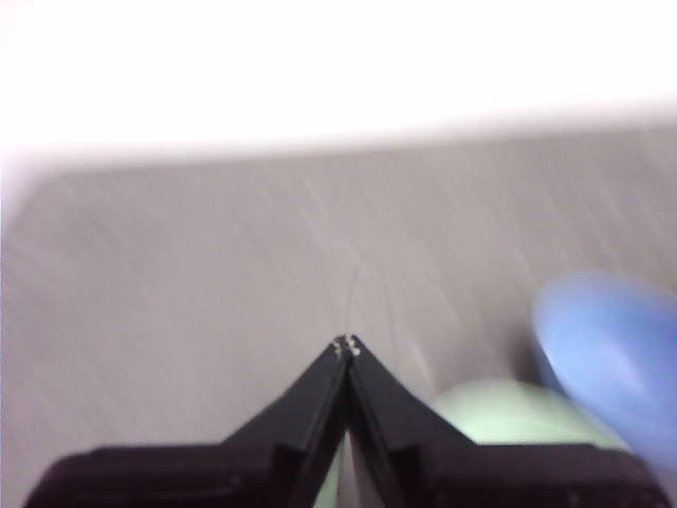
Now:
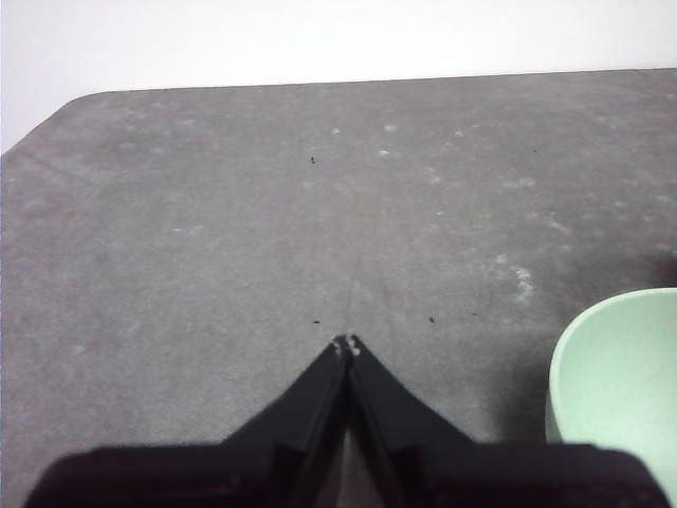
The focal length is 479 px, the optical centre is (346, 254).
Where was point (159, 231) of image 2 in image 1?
[130, 322]
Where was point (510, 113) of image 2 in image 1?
[418, 183]
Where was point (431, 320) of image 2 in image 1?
hidden
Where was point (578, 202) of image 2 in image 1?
[461, 276]
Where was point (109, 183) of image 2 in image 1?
[79, 274]
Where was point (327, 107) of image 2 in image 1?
[265, 178]
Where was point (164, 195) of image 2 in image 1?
[130, 284]
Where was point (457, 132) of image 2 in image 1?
[374, 206]
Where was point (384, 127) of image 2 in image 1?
[315, 201]
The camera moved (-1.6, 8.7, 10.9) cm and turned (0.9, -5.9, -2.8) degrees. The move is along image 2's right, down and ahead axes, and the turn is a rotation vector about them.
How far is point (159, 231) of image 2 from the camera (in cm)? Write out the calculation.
Match in image 1: (130, 322)
Lens distortion: small
With the camera's turn undone = (130, 322) rotated by (-0.9, 5.9, 2.8) degrees = (183, 318)
Parallax in y = 318 - 231 = 87 px
Pixels from centre = 318 - 254 = 64 px
Depth = (focal length * move down - pixels from centre * move ahead) / parallax = (479 * 8.7 - 64 * 10.9) / 87 = (4167.3 - 697.6) / 87 = 3469.7 / 87 = 39.9 cm
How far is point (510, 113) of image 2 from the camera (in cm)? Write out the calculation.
Match in image 1: (418, 183)
Lens distortion: small
With the camera's turn undone = (418, 183) rotated by (-0.9, 5.9, 2.8) degrees = (472, 194)
Parallax in y = 194 - 113 = 81 px
Pixels from centre = 194 - 254 = -60 px
Depth = (focal length * move down - pixels from centre * move ahead) / parallax = (479 * 8.7 - (-60) * 10.9) / 81 = (4167.3 - (-654)) / 81 = 4821.3 / 81 = 59.5 cm
